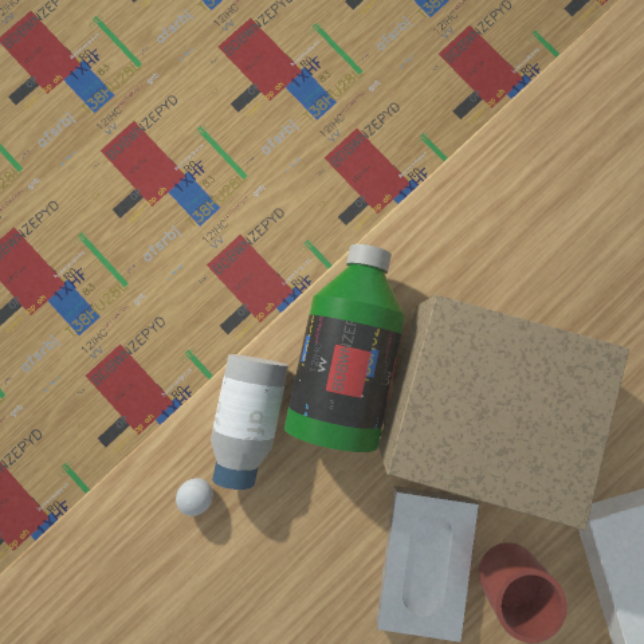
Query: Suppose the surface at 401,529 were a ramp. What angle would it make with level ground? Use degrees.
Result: 0
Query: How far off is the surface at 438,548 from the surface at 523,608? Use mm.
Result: 74
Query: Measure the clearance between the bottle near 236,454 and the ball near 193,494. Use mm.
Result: 11
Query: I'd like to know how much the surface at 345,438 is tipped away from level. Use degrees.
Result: 16
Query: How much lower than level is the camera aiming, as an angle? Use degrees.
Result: 85
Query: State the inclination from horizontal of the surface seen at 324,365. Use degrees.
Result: 25
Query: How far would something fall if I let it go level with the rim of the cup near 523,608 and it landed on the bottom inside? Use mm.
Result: 33
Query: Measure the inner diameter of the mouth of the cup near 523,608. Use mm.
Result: 40
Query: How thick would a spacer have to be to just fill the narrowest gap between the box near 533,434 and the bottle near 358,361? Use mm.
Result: 4
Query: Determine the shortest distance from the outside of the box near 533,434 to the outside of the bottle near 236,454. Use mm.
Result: 77
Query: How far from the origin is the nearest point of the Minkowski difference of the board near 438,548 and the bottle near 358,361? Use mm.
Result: 42
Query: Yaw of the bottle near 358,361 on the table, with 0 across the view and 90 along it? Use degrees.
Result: 78
